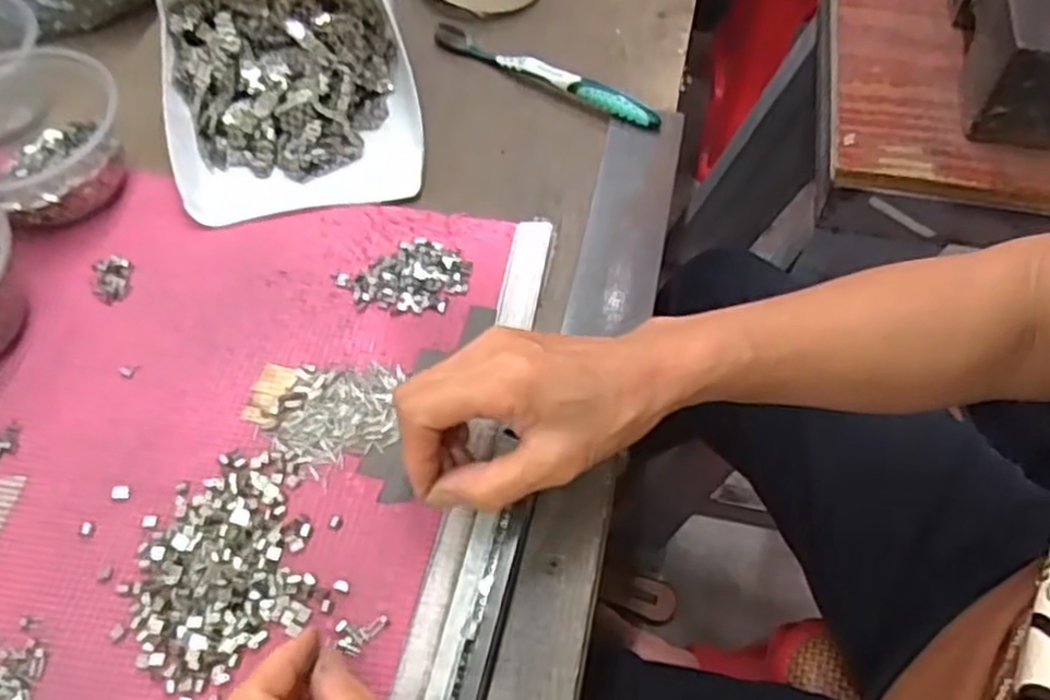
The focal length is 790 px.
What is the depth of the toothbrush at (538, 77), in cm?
55.1
